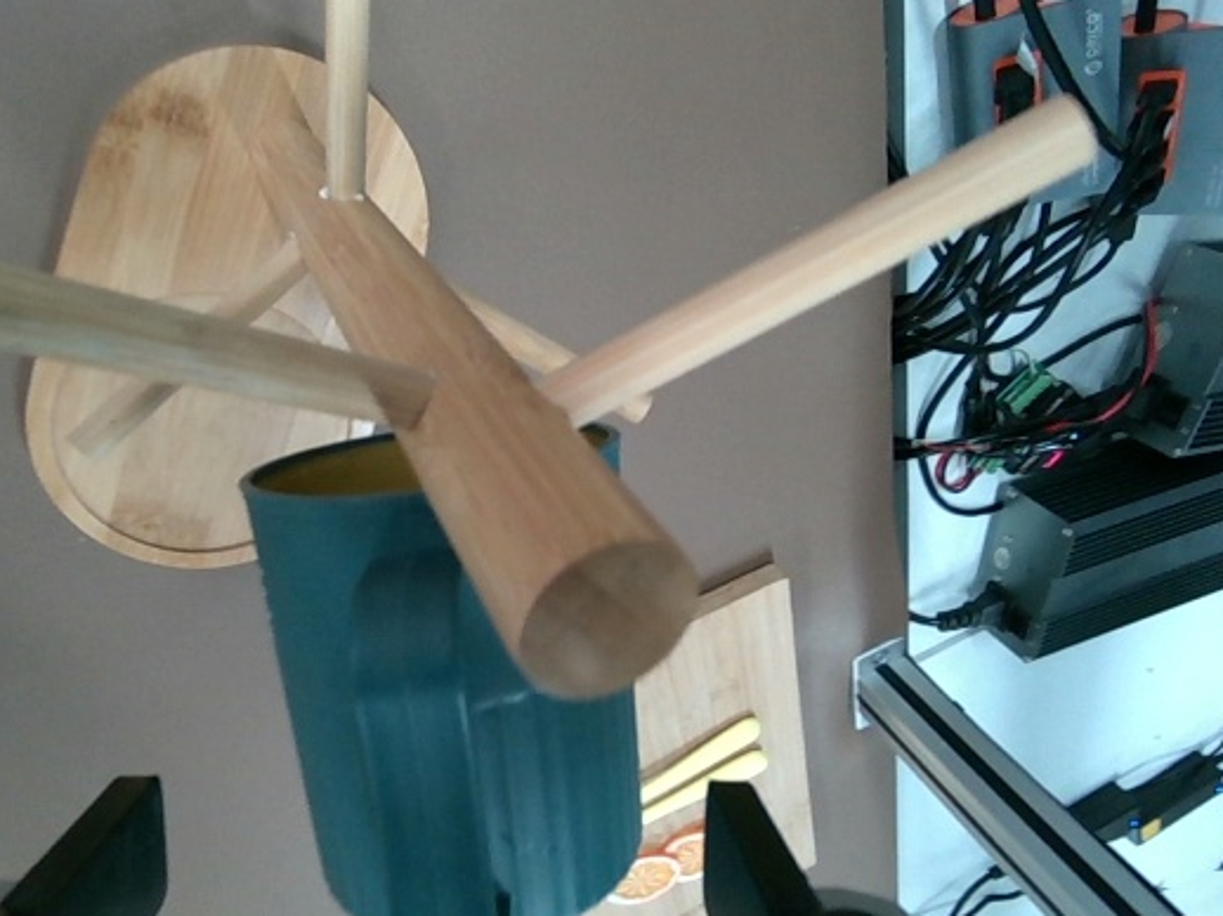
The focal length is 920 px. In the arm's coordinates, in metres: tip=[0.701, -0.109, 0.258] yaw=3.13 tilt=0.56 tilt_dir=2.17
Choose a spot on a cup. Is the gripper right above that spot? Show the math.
Cup: pixel (435, 737)
Spot straight below the gripper: (434, 833)
Gap right in the image ≈ 0.000 m
Gap up in the image ≈ 0.029 m
Image right, in the arm's axes = (cos(yaw), sin(yaw)) = (cos(3.13), sin(3.13)) = (-1.000, 0.012)
Image up, in the arm's axes = (-sin(yaw), cos(yaw)) = (-0.012, -1.000)
Move = gap right * image right + gap up * image up = 0.000 * (-1.000, 0.012) + 0.029 * (-0.012, -1.000) = (0.000, -0.029) m
Goal = tip + move = (0.701, -0.109) + (0.000, -0.029) = (0.701, -0.138) m
Length of the move = sqrt(0.000^2 + (-0.029)^2) = 0.029 m
Lined up (within 0.02 m)? 0.029 >= 0.02, so no
